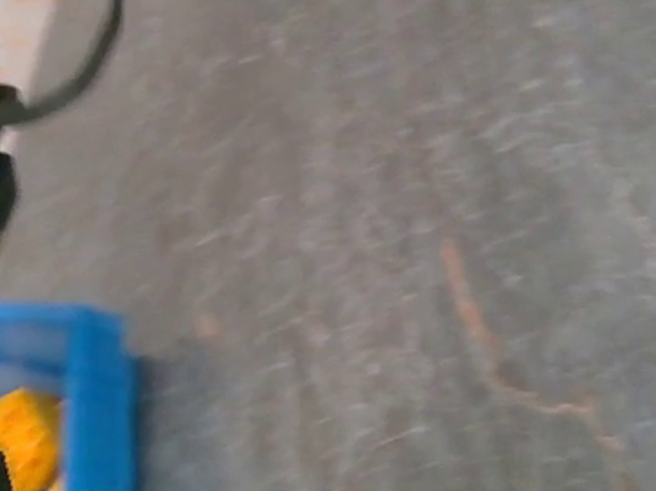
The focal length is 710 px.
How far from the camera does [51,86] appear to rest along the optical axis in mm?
704

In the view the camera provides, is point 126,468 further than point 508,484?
Yes

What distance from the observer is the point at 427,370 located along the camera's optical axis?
32.8cm

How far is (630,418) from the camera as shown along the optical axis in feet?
0.87

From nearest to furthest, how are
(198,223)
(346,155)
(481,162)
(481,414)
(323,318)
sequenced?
(481,414) → (481,162) → (323,318) → (346,155) → (198,223)

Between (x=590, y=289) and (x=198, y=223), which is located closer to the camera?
(x=590, y=289)

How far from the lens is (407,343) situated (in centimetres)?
34.0

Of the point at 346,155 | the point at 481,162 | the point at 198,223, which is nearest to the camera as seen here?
the point at 481,162

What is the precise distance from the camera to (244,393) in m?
0.40

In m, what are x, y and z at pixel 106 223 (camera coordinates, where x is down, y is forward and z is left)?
(-0.018, 0.550, 0.171)

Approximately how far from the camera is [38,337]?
0.43m

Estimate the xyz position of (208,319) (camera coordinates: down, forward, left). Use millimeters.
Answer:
(45, 437, 73)

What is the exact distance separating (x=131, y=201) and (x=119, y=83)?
138mm

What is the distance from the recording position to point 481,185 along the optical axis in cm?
34.3

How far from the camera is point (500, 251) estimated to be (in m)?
0.32

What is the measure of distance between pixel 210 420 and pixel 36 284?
0.853 ft

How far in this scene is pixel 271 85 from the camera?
47.6 cm

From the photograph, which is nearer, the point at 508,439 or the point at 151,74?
the point at 508,439

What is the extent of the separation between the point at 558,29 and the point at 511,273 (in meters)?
0.13

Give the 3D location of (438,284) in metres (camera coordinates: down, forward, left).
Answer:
(0.018, 0.340, -0.053)

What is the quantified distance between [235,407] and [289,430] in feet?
0.14

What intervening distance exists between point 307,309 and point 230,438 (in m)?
0.08

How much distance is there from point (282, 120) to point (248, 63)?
72mm
